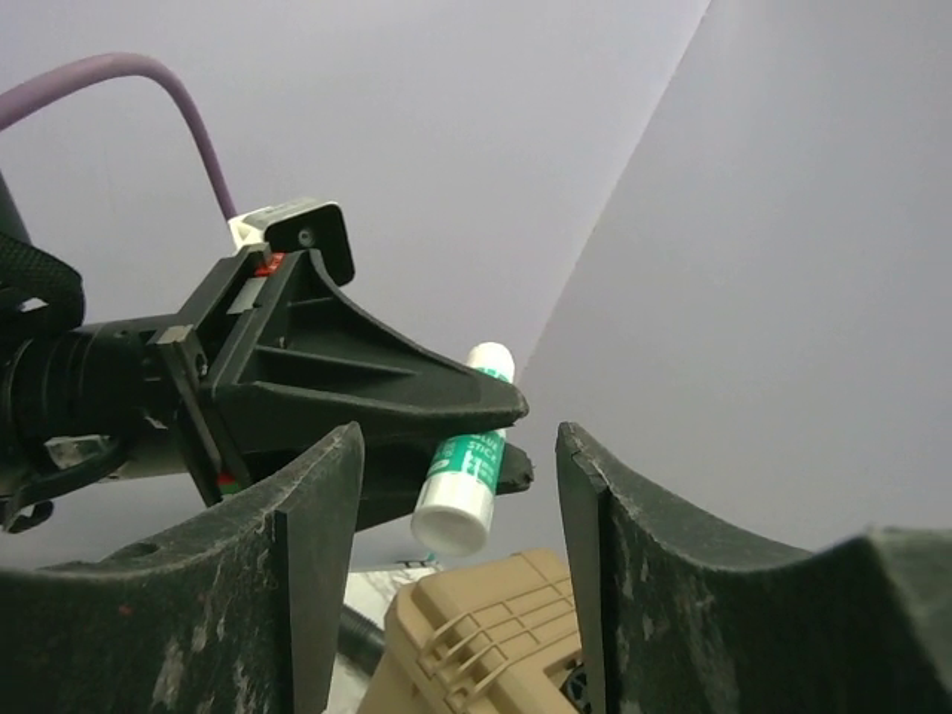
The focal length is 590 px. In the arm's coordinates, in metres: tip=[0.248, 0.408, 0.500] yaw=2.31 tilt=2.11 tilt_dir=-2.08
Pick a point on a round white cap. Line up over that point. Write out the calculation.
Round white cap: pixel (451, 519)
Where the gripper would land: (444, 462)
Gap right in the image ≈ 0.006 m
Gap up in the image ≈ -0.014 m
Image right, in the arm's axes = (cos(yaw), sin(yaw)) = (cos(2.31), sin(2.31)) = (-0.674, 0.739)
Image up, in the arm's axes = (-sin(yaw), cos(yaw)) = (-0.739, -0.674)
Move = gap right · image right + gap up · image up = 0.006 · (-0.674, 0.739) + (-0.014) · (-0.739, -0.674) = (0.006, 0.014) m
Target = tip + move = (0.248, 0.408) + (0.006, 0.014) = (0.254, 0.422) m
Length of the move = √(0.006² + 0.014²) = 0.015 m
Lined up before moving (within 0.02 m)? 0.015 < 0.02, so yes
